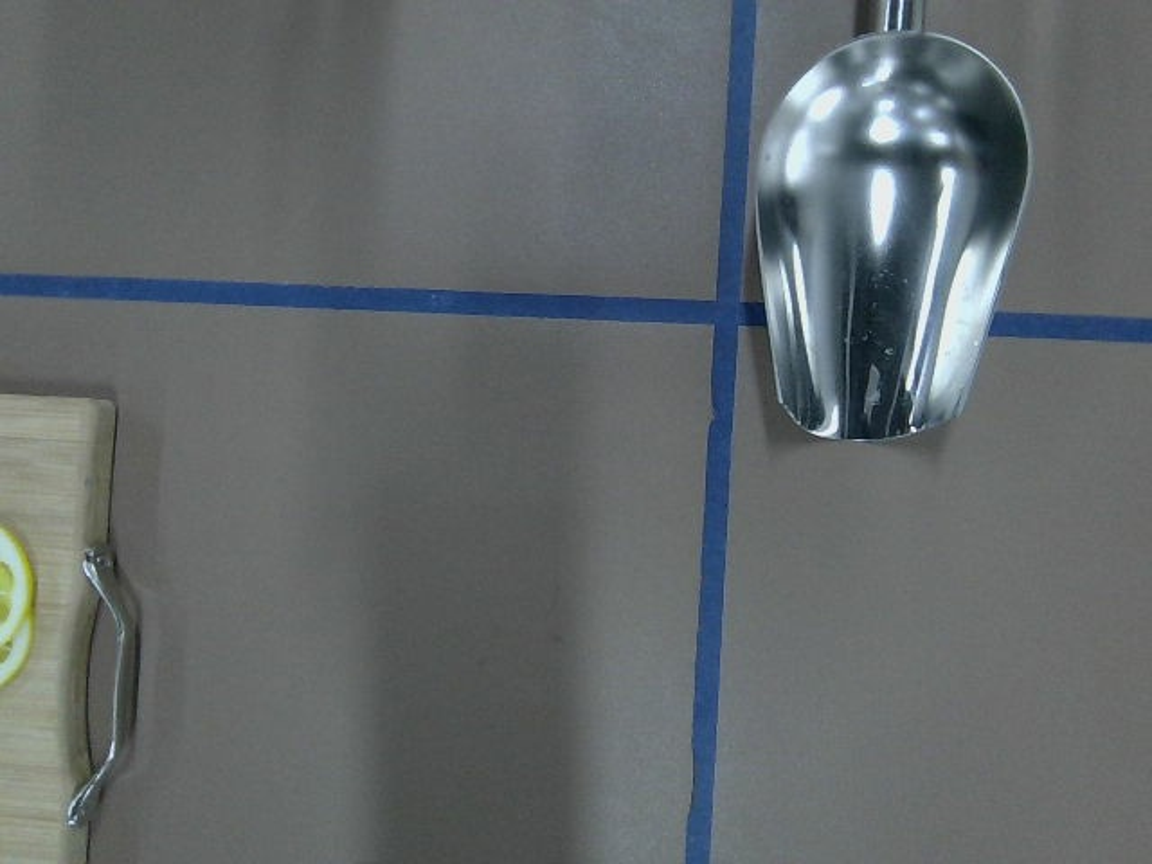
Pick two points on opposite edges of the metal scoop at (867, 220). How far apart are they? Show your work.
Actual size ≈ 9.6 cm
Edges: (756, 220), (1019, 220)
Size in the image = 1019 − 756 = 263 px
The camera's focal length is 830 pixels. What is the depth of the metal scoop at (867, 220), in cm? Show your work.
Depth = focal length × actual size ÷ size in the image = 830 × 9.6 ÷ 263 = 30.3 cm
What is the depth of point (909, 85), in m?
0.302
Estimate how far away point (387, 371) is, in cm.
35.5
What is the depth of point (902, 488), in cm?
33.7
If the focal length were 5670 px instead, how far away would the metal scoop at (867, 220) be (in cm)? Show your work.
Depth = focal length × actual size ÷ size in the image = 5670 × 9.6 ÷ 263 = 207.0 cm
